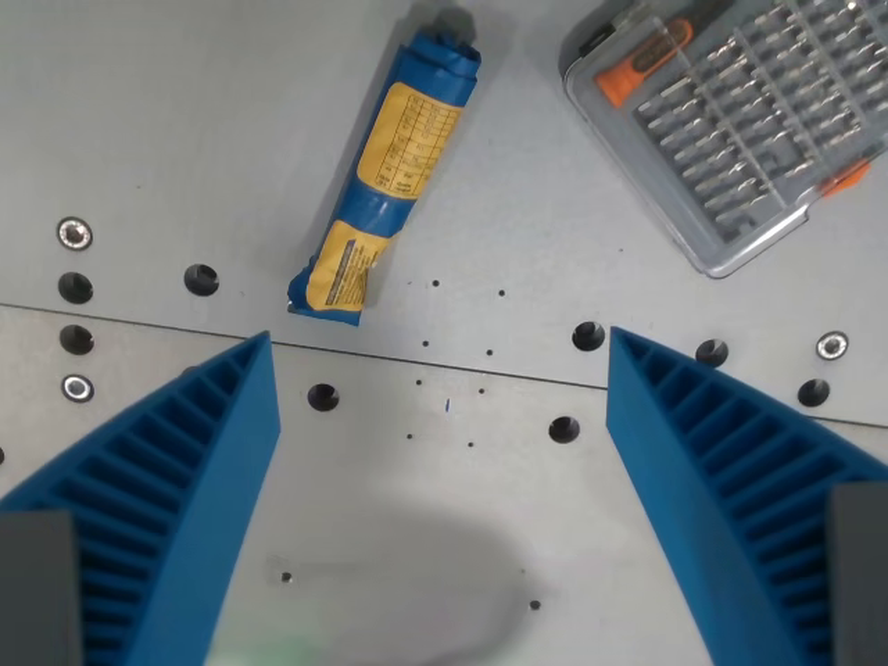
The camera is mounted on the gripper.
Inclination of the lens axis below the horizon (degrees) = 64
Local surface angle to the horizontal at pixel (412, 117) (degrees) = 19
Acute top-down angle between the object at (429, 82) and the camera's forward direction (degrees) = 28
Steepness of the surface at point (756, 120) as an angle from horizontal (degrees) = 3
